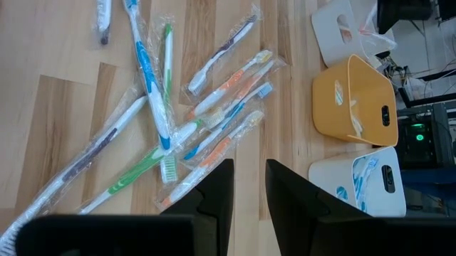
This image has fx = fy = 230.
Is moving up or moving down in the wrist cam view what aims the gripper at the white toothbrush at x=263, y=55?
Up
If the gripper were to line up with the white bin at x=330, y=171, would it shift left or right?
Right
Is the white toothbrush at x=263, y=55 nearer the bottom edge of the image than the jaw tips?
No
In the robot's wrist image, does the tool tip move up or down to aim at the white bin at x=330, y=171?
Down
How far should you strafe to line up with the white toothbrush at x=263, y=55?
45 mm right
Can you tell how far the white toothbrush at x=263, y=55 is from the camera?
361 mm
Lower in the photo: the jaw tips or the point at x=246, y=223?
The point at x=246, y=223
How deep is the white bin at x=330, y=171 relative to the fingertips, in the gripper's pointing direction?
232 mm
